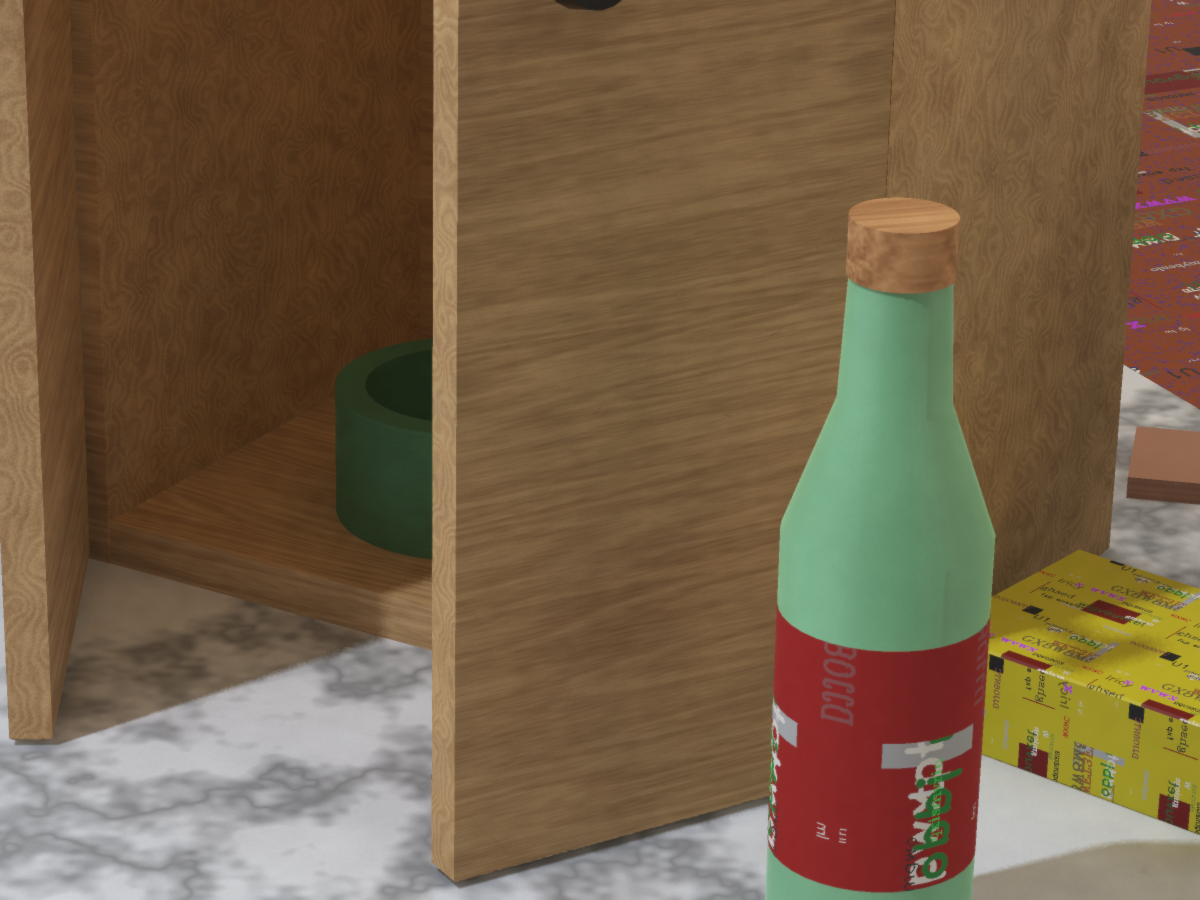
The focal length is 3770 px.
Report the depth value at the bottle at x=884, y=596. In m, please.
1.027 meters.
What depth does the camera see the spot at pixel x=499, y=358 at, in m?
1.082 meters.
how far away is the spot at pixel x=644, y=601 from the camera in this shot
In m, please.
1.141 meters.
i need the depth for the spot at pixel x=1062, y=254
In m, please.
1.285 meters.
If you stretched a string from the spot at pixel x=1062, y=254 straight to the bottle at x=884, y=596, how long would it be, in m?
0.291 meters.
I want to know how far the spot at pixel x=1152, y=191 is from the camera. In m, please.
4.797 meters.
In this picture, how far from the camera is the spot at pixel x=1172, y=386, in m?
4.164 meters.
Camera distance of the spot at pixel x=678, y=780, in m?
1.173 meters.
